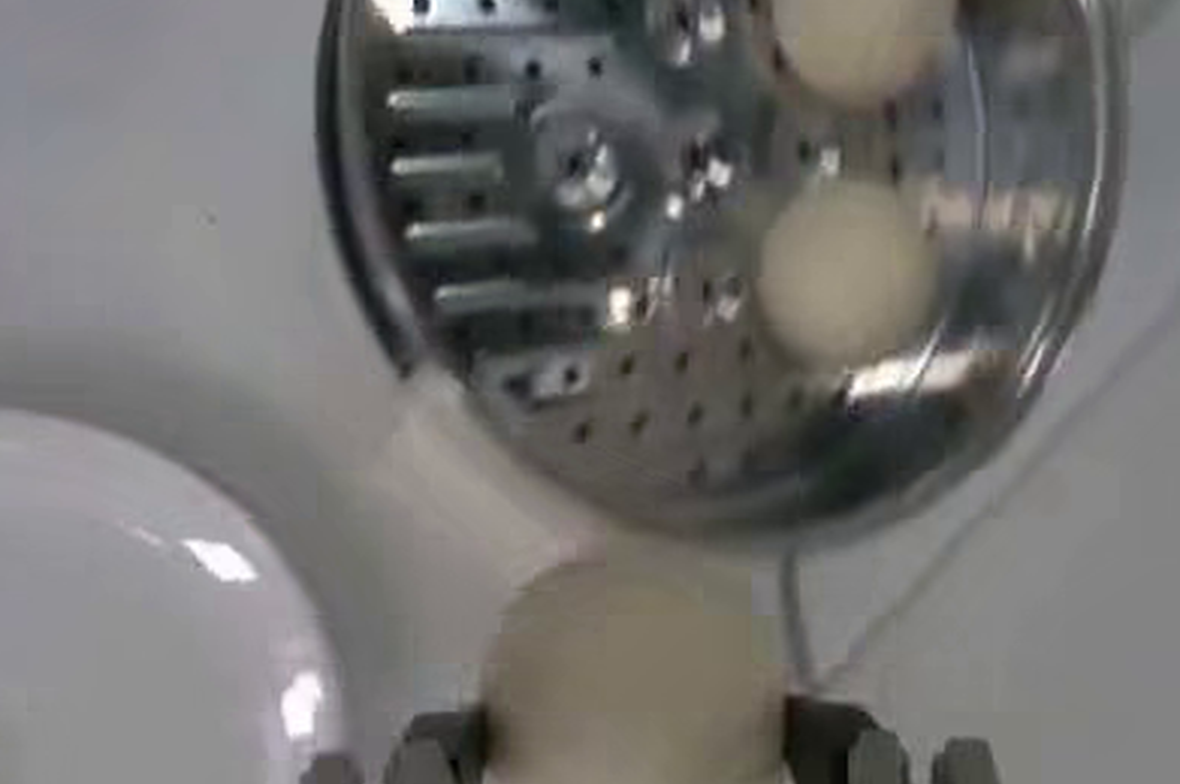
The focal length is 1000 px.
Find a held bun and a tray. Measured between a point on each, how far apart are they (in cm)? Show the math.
Held bun: at (641, 673), depth ≈ 22.9 cm
Tray: at (544, 230), depth ≈ 38.0 cm
Offset across the image ≈ 14.7 cm
Depth offset = 38.0 − 22.9 = 15.1 cm
Straight-line distance = √(offset across the image² + depth offset²) = √(14.7² + 15.1²) = 21.1 cm
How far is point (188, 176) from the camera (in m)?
0.472
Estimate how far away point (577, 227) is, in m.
0.384
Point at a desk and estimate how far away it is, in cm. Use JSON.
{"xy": [4, 215], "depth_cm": 44.9}
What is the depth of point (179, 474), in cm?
46.6
